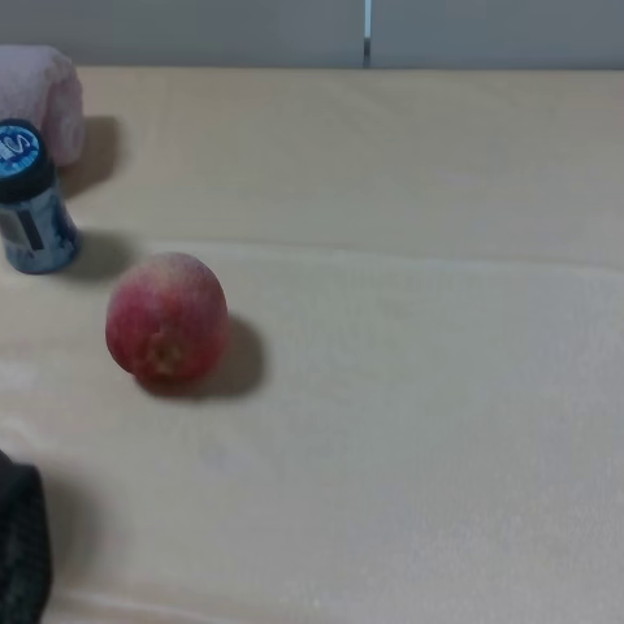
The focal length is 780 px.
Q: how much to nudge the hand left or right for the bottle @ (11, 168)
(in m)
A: 0.182m to the left
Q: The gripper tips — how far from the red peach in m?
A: About 0.312m
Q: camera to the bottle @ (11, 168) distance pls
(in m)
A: About 0.461m
